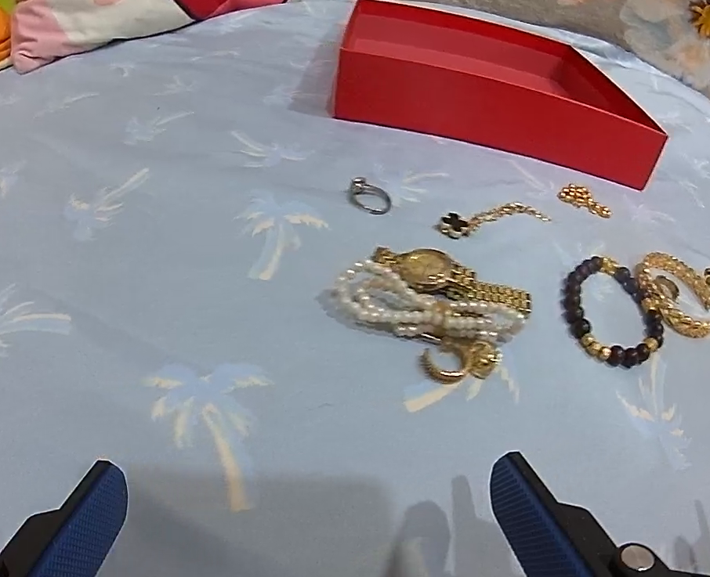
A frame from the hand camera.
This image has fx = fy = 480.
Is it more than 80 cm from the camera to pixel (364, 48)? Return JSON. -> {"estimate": false}
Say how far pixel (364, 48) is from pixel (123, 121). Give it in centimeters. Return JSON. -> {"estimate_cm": 27.5}
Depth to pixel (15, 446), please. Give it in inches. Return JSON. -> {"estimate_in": 4.6}
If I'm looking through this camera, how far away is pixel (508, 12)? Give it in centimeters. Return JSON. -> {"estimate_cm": 57.2}
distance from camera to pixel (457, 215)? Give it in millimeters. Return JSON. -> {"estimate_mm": 229}
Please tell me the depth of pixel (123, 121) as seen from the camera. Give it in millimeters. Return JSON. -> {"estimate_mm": 276}
